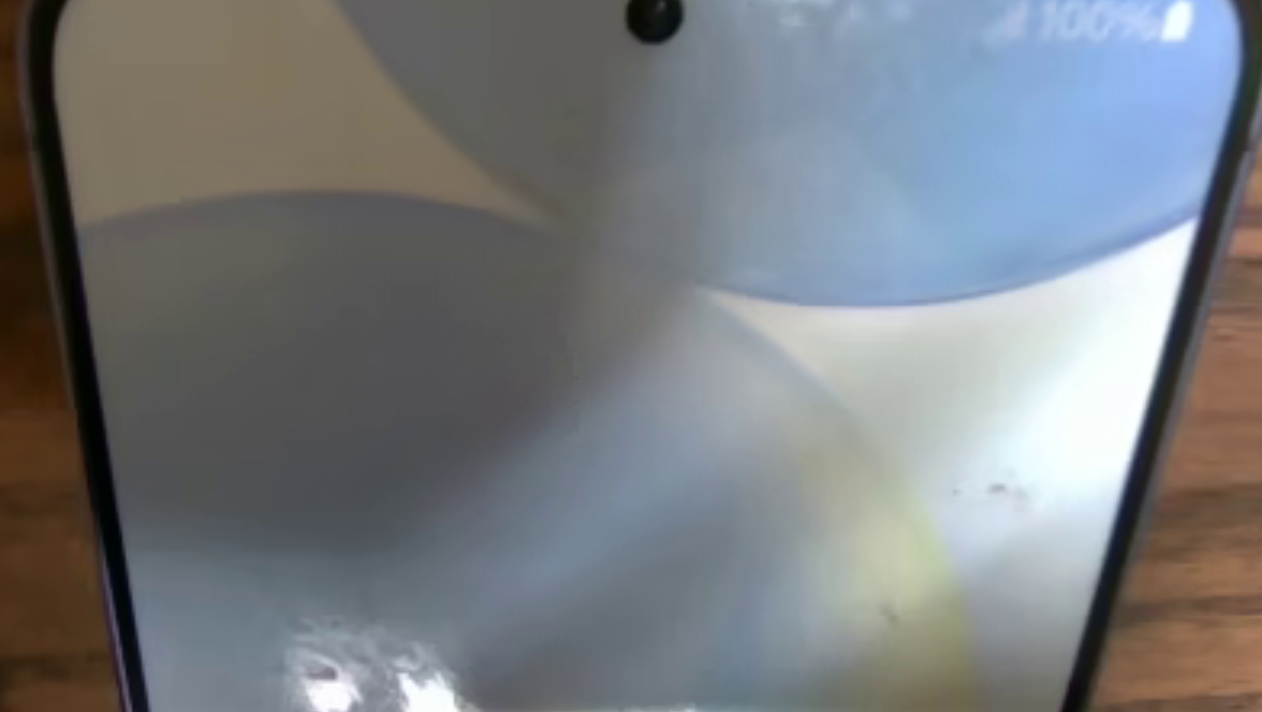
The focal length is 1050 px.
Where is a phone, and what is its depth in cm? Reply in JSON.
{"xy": [635, 243], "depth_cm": 6.9}
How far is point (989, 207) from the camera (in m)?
0.069
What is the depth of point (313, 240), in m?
0.069
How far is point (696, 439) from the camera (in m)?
0.075
